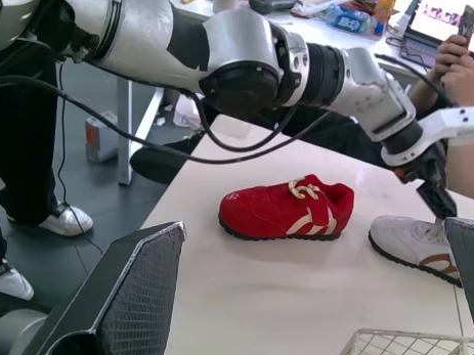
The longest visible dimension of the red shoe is 6.4 inches.
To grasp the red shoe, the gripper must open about 2.6 inches.
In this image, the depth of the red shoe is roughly 18.7 inches.
